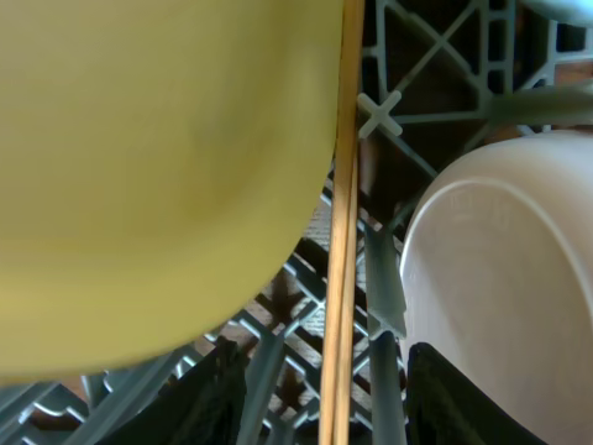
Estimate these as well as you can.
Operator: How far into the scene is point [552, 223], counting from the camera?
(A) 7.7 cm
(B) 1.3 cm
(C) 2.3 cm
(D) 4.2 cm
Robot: A
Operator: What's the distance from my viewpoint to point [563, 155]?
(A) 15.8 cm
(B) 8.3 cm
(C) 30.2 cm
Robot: B
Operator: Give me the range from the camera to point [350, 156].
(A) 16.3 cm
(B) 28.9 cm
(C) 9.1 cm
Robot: A
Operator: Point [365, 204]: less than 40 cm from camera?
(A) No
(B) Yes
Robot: B
